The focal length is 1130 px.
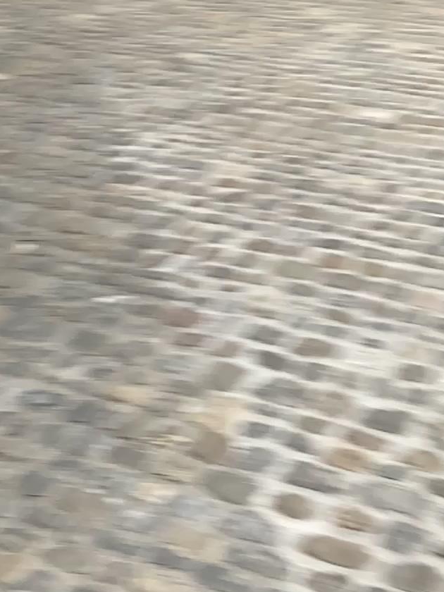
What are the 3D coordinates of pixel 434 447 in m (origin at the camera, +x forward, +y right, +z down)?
(2.39, 0.44, 0.31)

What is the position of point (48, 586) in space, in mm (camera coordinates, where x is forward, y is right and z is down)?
(2081, -311, 515)

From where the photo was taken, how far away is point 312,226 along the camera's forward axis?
3.26 metres

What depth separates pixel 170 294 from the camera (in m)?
2.97

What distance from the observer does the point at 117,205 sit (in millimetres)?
3444

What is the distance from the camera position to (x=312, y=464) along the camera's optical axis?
2.36 m

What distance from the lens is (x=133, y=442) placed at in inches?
95.8

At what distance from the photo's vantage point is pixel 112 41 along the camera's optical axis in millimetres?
4767

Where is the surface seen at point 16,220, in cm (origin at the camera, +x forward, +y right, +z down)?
(340, -62, -23)

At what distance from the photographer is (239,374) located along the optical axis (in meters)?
2.64

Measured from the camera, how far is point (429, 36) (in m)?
4.74

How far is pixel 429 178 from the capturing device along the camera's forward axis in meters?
3.52
